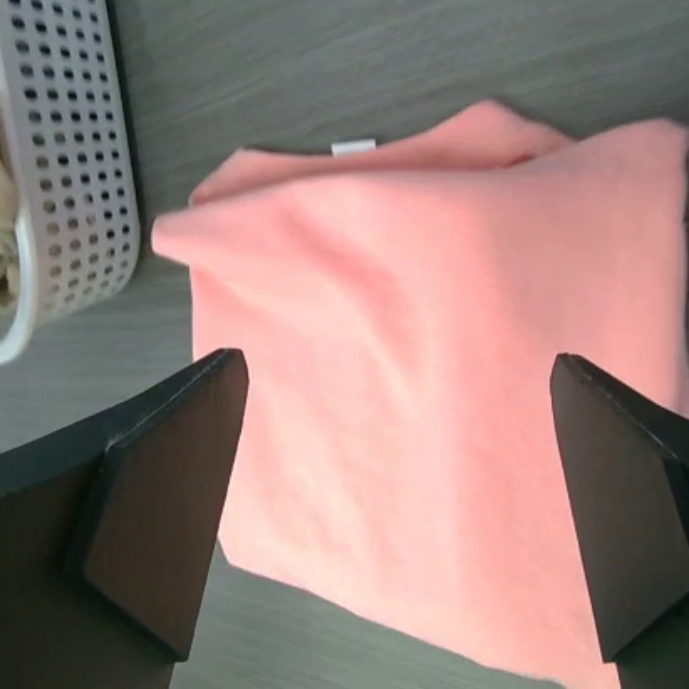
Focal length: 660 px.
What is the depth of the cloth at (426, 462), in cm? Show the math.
Real size: about 22.3 cm
Edge pixels: (418, 136), (431, 642)
Apparent size = sqrt((431 - 418)^2 + (642 - 136)^2) = 506 px
Distance = focal length * real size / apparent size = 660 * 22.3 / 506 = 29.1 cm
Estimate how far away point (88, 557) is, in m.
0.077
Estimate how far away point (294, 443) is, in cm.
32.1
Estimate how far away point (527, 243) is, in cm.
23.2
